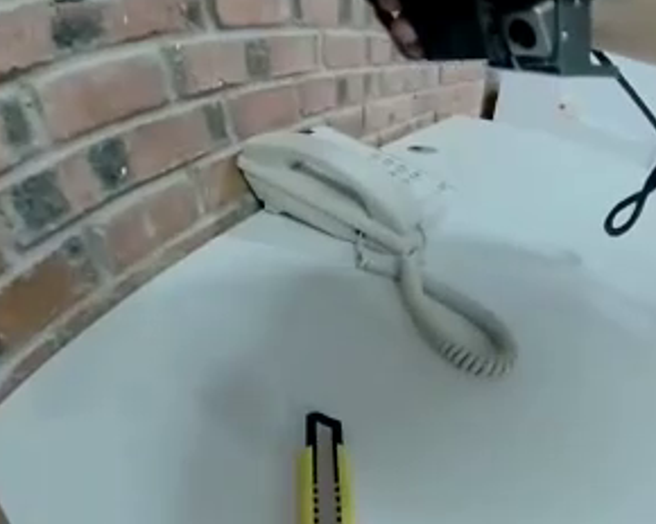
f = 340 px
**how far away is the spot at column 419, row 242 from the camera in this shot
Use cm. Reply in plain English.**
From the viewpoint of this photo, the spot at column 419, row 242 is 31.7 cm away.

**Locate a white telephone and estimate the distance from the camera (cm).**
column 324, row 181, 34.3 cm

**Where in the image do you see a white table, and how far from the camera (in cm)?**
column 634, row 466, 14.0 cm

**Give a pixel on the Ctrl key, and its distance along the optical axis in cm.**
This photo doesn't show any Ctrl key.

